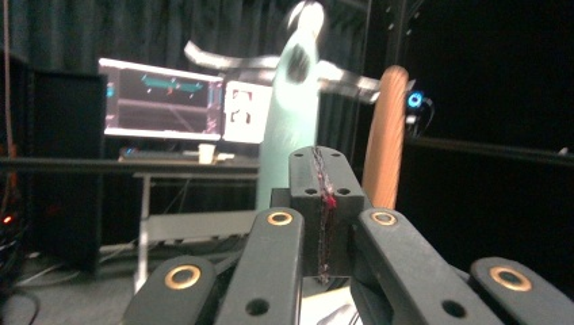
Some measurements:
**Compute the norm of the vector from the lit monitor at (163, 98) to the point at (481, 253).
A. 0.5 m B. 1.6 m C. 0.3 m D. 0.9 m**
B

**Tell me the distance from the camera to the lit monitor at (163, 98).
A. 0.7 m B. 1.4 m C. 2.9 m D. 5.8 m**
B

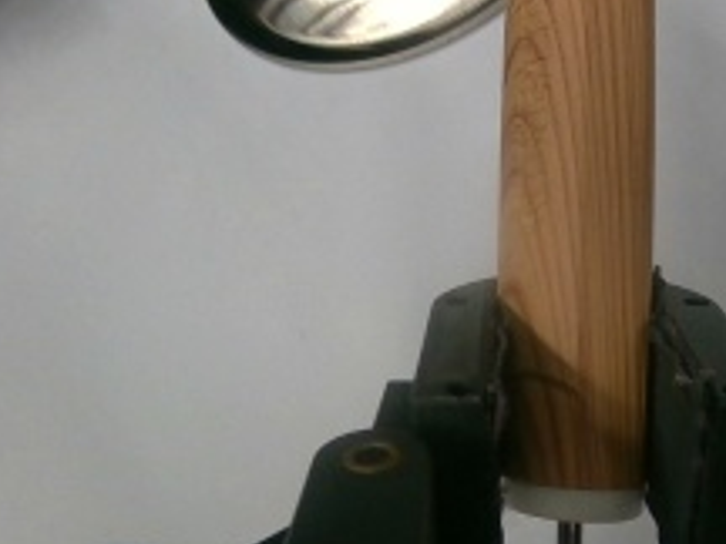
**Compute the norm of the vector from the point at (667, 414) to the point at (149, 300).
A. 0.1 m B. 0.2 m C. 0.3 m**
B

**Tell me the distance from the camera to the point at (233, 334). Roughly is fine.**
0.2 m

